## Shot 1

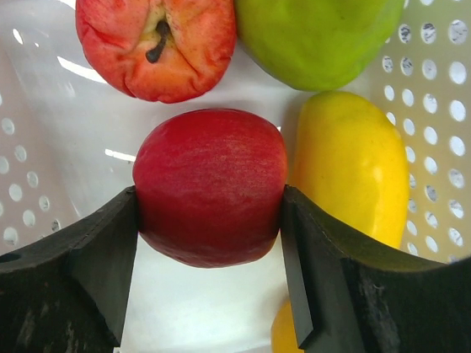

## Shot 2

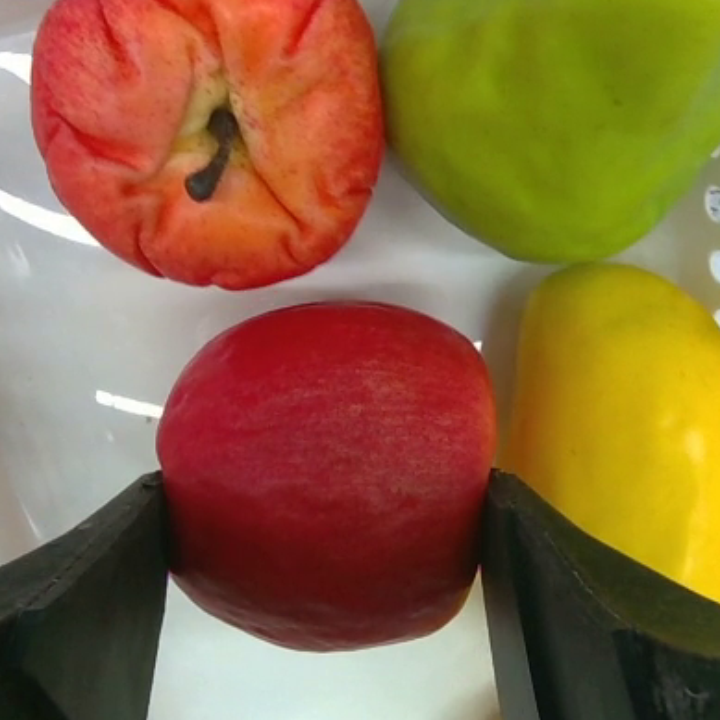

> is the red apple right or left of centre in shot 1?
left
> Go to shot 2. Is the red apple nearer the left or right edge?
left
